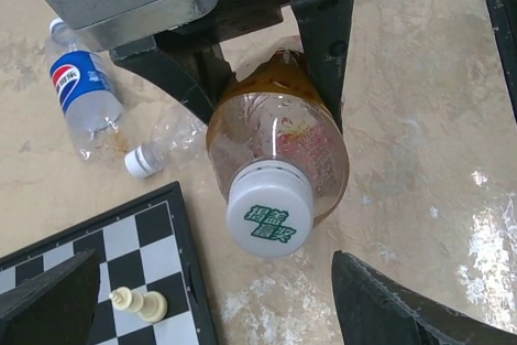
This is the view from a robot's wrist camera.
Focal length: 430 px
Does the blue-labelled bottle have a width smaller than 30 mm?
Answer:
no
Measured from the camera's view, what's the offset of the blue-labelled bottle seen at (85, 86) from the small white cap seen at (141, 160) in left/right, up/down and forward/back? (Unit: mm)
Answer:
left 67 mm, up 81 mm, forward 33 mm
